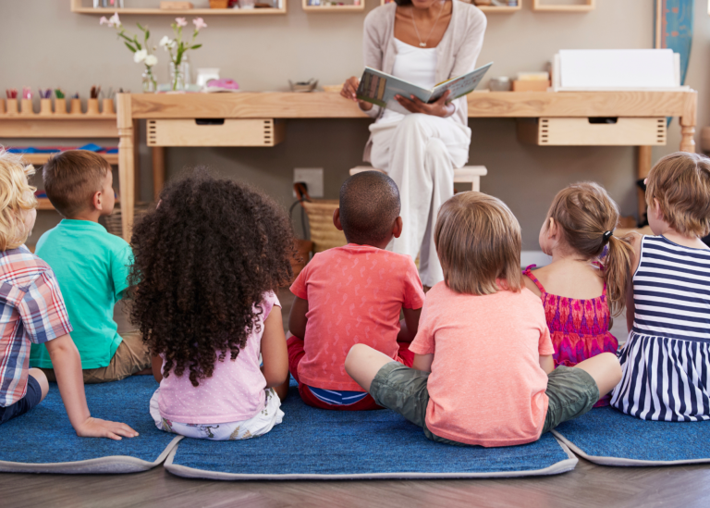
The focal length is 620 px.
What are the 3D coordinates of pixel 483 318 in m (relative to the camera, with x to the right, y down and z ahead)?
(0.22, 0.11, 1.05)

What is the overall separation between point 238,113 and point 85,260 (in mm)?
1175

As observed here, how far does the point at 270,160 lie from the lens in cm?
311

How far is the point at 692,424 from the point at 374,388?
0.62 m

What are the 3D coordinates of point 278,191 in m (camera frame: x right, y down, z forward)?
(-0.39, -0.32, 3.13)

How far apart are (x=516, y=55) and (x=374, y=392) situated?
2.24 m

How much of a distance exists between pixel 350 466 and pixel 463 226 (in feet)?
1.47

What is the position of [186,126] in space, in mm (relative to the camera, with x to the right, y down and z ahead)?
(-663, -502, 2439)

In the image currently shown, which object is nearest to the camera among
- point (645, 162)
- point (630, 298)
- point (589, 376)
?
point (589, 376)

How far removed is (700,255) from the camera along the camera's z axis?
4.07 feet

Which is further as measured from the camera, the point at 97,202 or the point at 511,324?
the point at 97,202

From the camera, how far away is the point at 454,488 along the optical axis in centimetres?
97

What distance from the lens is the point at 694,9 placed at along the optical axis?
2.83 m

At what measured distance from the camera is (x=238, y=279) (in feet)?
3.41

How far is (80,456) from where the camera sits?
3.40ft

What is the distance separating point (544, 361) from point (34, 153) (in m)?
2.68

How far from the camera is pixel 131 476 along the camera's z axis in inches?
39.7

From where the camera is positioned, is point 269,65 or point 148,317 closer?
point 148,317

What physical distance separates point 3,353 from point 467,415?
2.71 feet

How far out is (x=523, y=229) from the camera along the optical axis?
307cm

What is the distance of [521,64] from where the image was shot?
2.89m

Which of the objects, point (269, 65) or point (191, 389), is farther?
point (269, 65)

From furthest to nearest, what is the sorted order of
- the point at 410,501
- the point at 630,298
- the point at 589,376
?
1. the point at 630,298
2. the point at 589,376
3. the point at 410,501
